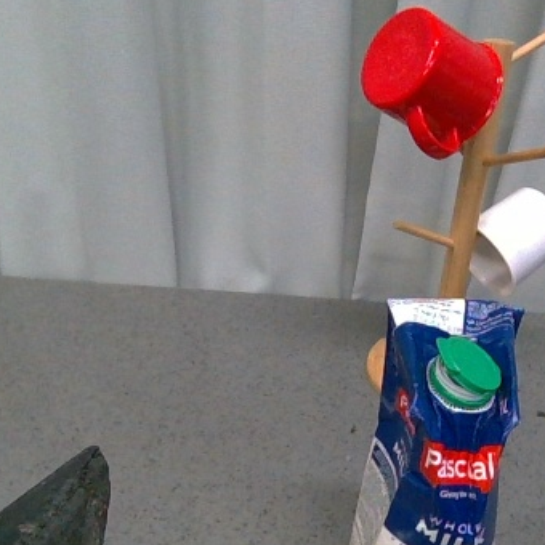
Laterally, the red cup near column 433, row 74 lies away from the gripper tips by 6.5 centimeters right.
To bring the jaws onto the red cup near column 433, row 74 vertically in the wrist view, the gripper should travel 2.0 centimeters up.
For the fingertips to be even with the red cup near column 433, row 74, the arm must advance 34.7 centimeters.
